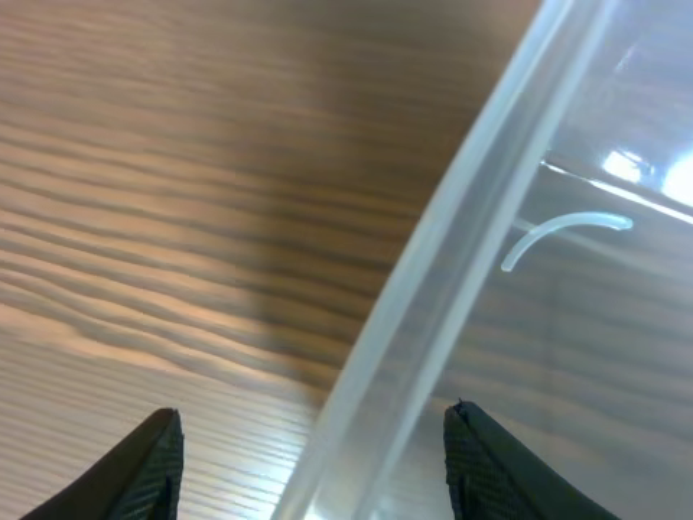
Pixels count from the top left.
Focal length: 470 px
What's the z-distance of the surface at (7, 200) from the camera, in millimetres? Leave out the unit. 185
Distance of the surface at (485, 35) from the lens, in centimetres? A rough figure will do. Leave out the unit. 19
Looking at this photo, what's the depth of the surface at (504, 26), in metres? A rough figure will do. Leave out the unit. 0.19
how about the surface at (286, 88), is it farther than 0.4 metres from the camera no
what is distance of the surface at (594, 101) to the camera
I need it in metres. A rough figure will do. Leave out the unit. 0.18
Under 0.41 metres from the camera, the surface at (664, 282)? yes
